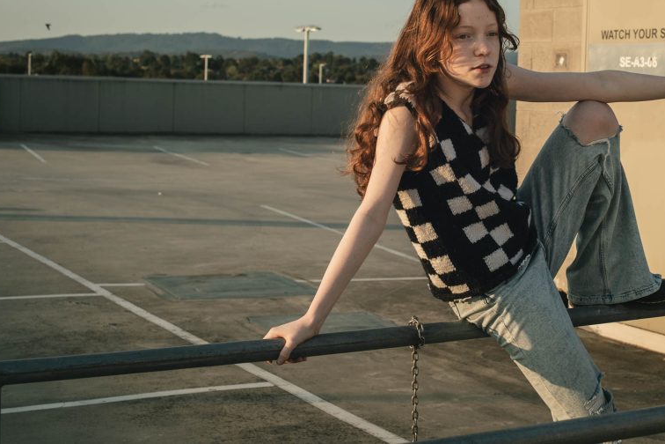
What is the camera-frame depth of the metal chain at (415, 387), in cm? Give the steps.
Opposite edges: (413, 315), (417, 440)
Physical size parallel to the image plane ≈ 29.8 cm
Size in the image = √((417 − 413)² + (440 − 315)²) = 125 px
Focal length ≈ 1080 px
Distance from the camera = focal length × physical size ÷ size in the image = 1080 × 29.8 ÷ 125 = 257.5 cm
